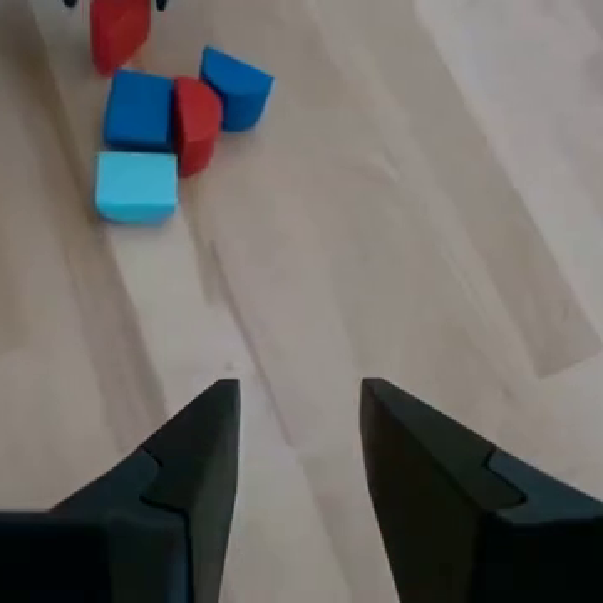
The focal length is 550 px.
From the blue block seen at column 242, row 84, in which camera directions and by how much does the red block seen at column 198, row 103 lie? Left/right, up/down, forward/back please.
A: right 21 millimetres; down 13 millimetres; back 10 millimetres
B: left 21 millimetres; down 13 millimetres; back 10 millimetres
Answer:
B: left 21 millimetres; down 13 millimetres; back 10 millimetres
Is the red block seen at column 198, row 103 broader than 43 millimetres?
A: No
B: Yes
Answer:
A: No
